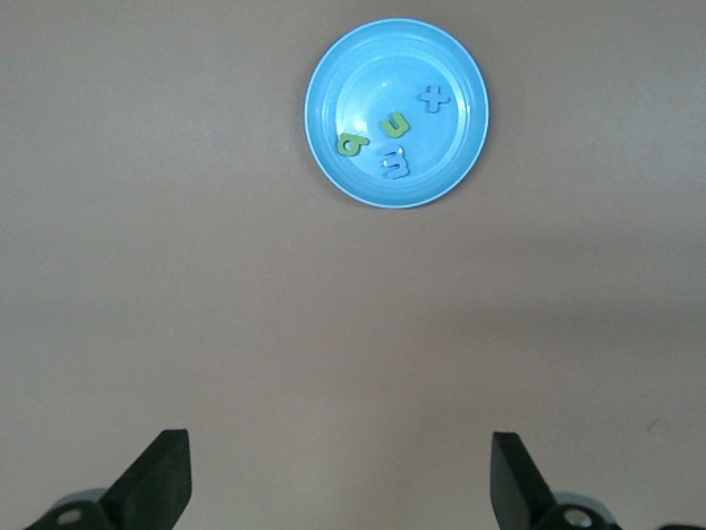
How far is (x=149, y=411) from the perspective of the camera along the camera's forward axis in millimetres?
668

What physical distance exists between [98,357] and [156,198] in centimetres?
22.0

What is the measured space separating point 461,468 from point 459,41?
51.4 cm

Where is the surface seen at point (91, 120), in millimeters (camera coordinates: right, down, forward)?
(-306, -169, 608)

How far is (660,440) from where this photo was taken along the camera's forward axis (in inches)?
24.32

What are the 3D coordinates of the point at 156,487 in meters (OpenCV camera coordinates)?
(-0.049, 0.056, 0.130)

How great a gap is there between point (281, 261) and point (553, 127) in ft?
1.145

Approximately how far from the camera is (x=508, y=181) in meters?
0.580

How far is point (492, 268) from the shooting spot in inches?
23.58

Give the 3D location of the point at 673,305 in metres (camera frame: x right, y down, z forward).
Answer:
(0.381, 0.049, 0.588)

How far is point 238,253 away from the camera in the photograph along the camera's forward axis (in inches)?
24.47

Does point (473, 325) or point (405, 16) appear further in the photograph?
point (473, 325)

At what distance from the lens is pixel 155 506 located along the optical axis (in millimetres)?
129

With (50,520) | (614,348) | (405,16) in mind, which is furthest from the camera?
(614,348)

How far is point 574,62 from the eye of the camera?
21.71 inches

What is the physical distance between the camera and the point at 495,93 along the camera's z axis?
1.852 ft

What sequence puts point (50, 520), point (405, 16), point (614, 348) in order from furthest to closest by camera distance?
1. point (614, 348)
2. point (405, 16)
3. point (50, 520)

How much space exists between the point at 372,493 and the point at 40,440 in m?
0.446

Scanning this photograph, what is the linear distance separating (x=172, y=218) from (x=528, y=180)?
1.384 feet

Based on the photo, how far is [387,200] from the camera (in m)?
0.578

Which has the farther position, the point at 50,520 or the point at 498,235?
the point at 498,235

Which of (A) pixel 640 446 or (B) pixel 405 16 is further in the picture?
(A) pixel 640 446

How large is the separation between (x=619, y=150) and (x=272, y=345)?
467 millimetres
